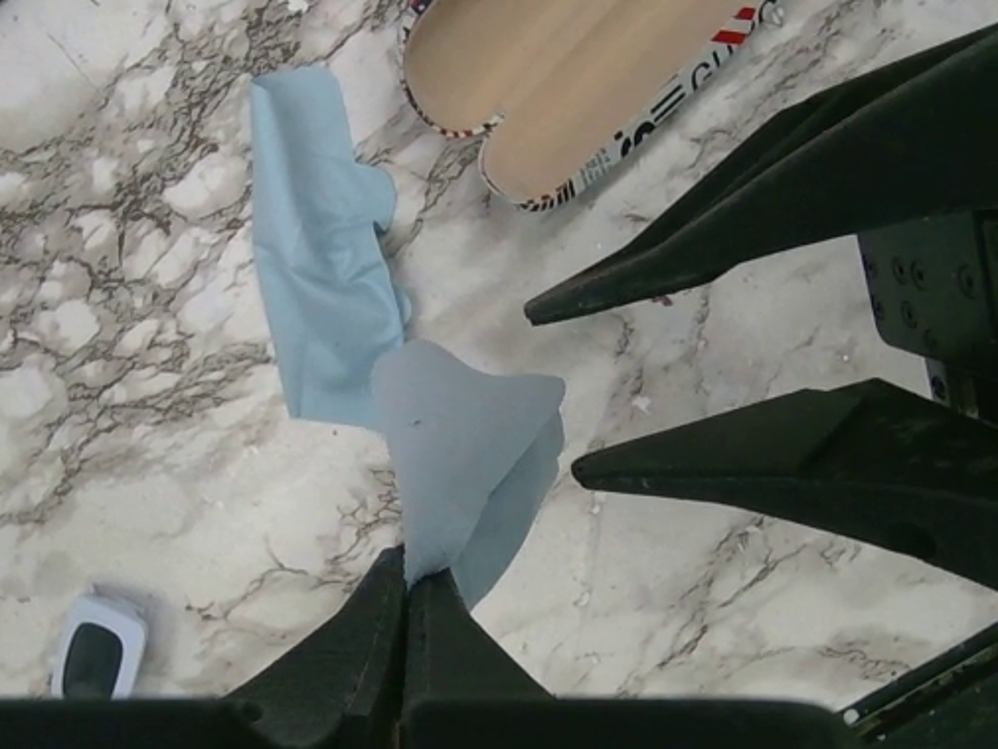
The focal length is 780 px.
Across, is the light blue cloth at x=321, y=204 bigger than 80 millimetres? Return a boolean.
false
